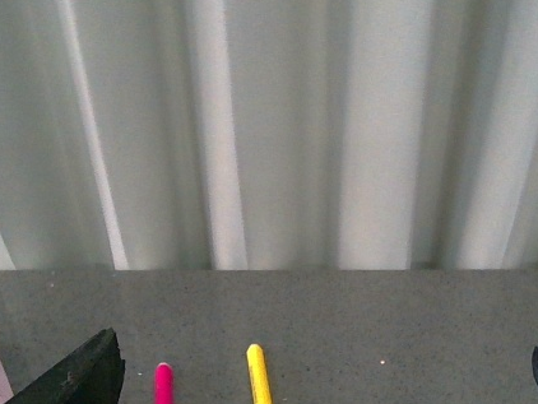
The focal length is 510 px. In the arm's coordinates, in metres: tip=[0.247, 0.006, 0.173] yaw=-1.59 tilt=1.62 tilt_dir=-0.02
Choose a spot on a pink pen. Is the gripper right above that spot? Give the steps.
Pink pen: pixel (163, 382)
Going straight down, the gripper lands: below the picture
Offset right in the picture ≈ -0.122 m
Offset up in the picture ≈ 0.275 m
Picture right, in the arm's axes = (cos(yaw), sin(yaw)) = (cos(-1.59), sin(-1.59)) = (-0.019, -1.000)
Picture up, in the arm's axes = (-sin(yaw), cos(yaw)) = (1.000, -0.019)
Move = offset right · picture right + offset up · picture up = -0.122 · (-0.019, -1.000) + 0.275 · (1.000, -0.019) = (0.277, 0.117) m
New position = tip + move = (0.247, 0.006) + (0.277, 0.117) = (0.524, 0.123) m
Distance to move = √(0.277² + 0.117²) = 0.301 m
Lined up (within 0.02 m)? 0.301 ≥ 0.02, so no
